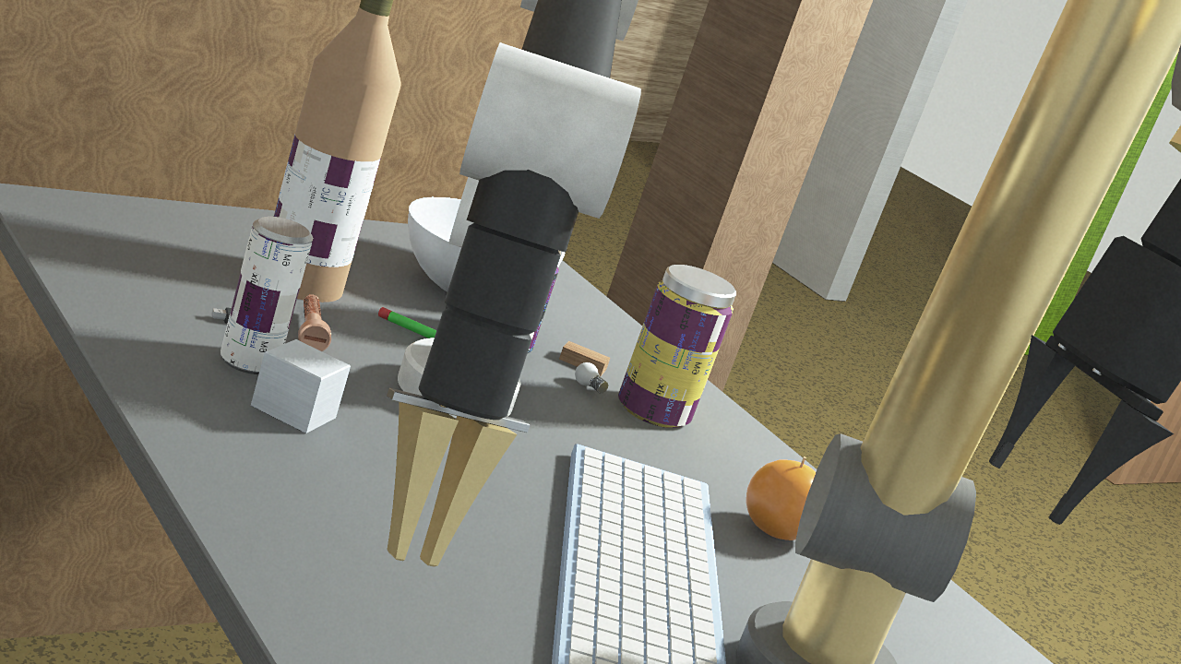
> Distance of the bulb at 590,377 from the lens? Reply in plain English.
The distance between the lens and the bulb at 590,377 is 154 centimetres.
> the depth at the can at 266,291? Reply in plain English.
Seen from the camera, the can at 266,291 lies at a depth of 131 centimetres.
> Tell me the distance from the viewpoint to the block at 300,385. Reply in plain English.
From where the picture was taken, the block at 300,385 is about 126 centimetres away.
